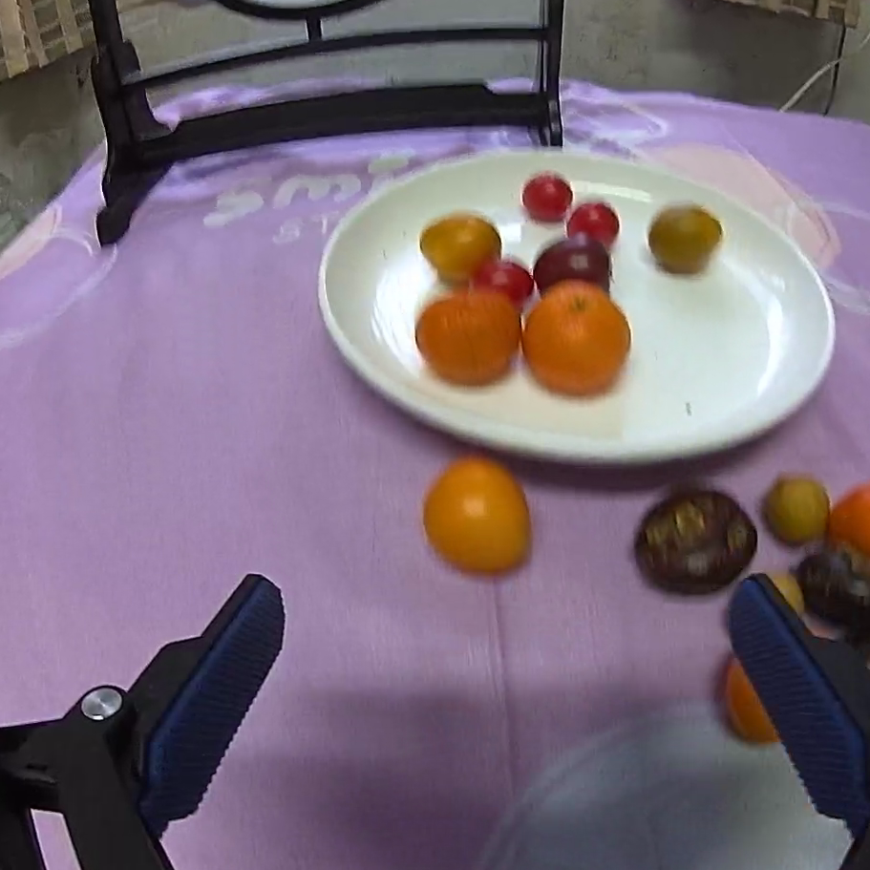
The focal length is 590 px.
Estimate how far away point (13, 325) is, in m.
0.28
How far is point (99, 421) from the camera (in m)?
0.24
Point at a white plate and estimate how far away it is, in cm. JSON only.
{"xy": [733, 344], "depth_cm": 27.5}
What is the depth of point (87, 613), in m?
0.18
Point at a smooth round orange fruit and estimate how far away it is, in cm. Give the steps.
Position in the image: (468, 330)
Opposite edges: (415, 337), (519, 337)
Span in pixels = 519 − 415 = 104 px
Real span ≈ 4.2 cm
Depth = focal length × real span / span in pixels = 590 × 4.2 / 104 = 23.8 cm
